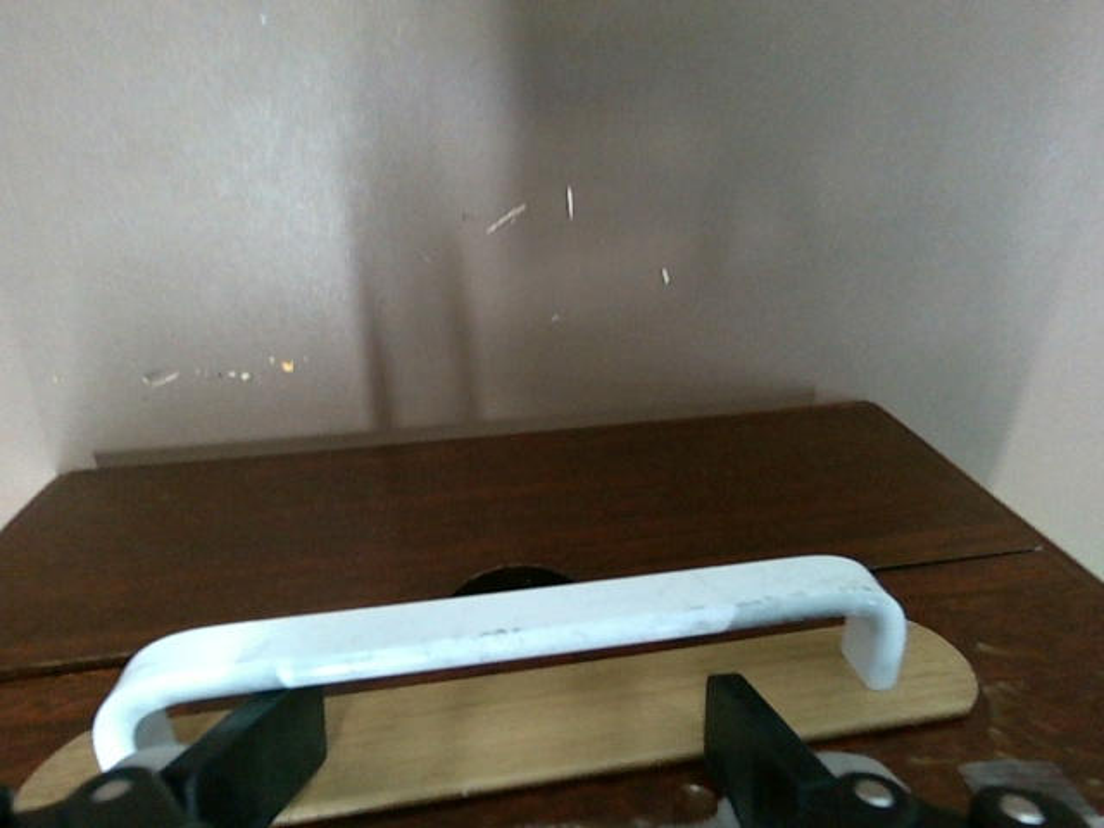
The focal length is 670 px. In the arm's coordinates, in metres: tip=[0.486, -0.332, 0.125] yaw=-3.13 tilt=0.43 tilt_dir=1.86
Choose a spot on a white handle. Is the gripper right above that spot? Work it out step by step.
White handle: at (351, 646)
Going straight down, the gripper lands at: (507, 590)
Offset right in the image ≈ -0.032 m
Offset up in the image ≈ 0.035 m (as if seen from straight overhead; perspective puts the point's pixel below the landing spot)
Image right, in the arm's axes = (cos(yaw), sin(yaw)) = (cos(-3.13), sin(-3.13)) = (-1.000, -0.012)
Image up, in the arm's axes = (-sin(yaw), cos(yaw)) = (0.012, -1.000)
Move = offset right × image right + offset up × image up = -0.032 × (-1.000, -0.012) + 0.035 × (0.012, -1.000) = (0.032, -0.035) m
New position = tip + move = (0.486, -0.332) + (0.032, -0.035) = (0.518, -0.367) m
Distance to move = √(0.032² + (-0.035)²) = 0.047 m
Lined up (within 0.02 m)? 0.047 ≥ 0.02, so no
